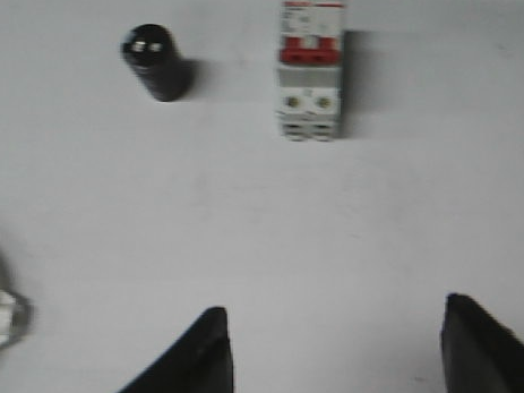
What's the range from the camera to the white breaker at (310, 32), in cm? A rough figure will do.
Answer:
About 30 cm.
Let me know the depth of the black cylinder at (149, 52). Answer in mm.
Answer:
About 322 mm.
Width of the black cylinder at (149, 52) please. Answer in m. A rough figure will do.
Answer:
About 0.03 m.
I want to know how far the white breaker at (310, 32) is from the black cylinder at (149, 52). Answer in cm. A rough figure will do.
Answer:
About 10 cm.
